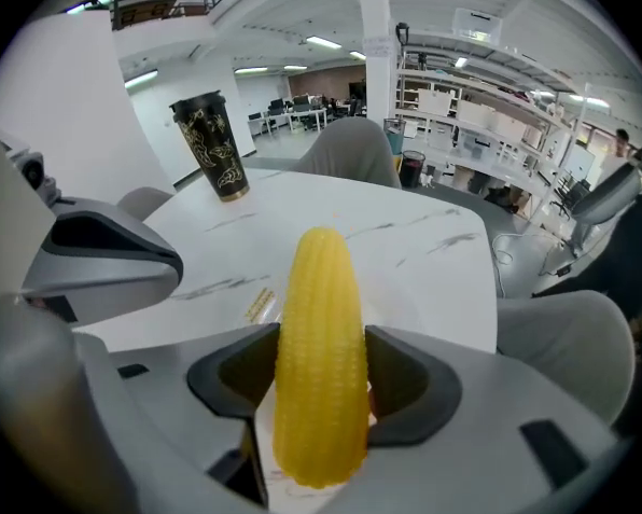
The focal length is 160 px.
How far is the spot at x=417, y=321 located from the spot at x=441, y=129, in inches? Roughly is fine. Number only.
88
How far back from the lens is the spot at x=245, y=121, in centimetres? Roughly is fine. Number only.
323
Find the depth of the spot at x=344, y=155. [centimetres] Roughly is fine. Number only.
55
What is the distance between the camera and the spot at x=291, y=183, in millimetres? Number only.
292
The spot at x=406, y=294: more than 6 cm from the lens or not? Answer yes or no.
Yes.
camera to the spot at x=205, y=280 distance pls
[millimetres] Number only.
170
